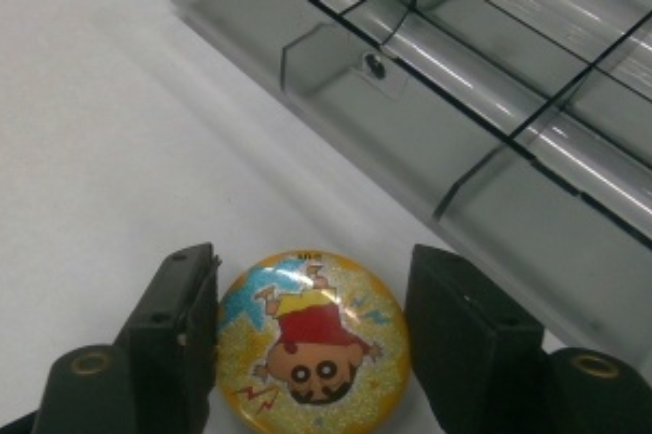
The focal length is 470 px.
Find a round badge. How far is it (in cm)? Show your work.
Pixel: (314, 363)
Endpoints: (219, 349), (406, 349)
Size in the image = 406 - 219 = 187 px
Physical size ~ 3.5 cm
Depth = focal length * physical size / size in the image = 470 * 3.5 / 187 = 8.8 cm
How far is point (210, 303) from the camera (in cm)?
8.8
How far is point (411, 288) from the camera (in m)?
0.091
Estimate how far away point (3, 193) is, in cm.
13.6
